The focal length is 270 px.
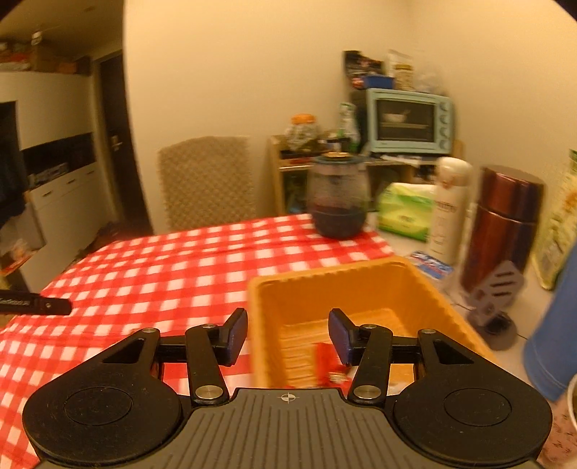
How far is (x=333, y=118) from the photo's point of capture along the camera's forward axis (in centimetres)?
127.4

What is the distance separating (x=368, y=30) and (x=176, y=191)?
132.6 cm

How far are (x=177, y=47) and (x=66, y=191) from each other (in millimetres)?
1830

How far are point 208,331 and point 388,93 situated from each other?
1211 mm

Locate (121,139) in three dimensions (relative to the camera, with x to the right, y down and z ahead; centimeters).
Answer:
(-192.2, -127.6, 252.1)

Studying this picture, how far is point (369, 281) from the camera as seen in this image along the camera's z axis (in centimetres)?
33.9

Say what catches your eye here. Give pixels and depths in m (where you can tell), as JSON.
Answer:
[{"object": "dark glass jar", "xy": [339, 198]}, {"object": "phone stand", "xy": [496, 302], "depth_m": 0.248}, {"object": "orange plastic bin", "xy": [346, 288], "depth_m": 0.337}]

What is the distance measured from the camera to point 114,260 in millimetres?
543

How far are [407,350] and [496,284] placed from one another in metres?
0.286

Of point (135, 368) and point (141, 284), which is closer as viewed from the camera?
point (135, 368)

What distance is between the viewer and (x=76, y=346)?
0.985ft

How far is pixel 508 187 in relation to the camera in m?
0.259

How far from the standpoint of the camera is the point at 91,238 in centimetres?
230.5

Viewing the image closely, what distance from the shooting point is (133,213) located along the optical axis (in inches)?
115.53

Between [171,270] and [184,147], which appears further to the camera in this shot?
[184,147]

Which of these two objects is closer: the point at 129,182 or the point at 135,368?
the point at 135,368

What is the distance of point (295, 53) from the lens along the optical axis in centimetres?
111.7

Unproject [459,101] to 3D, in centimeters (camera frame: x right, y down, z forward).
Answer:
(81.2, -69.5, 93.3)
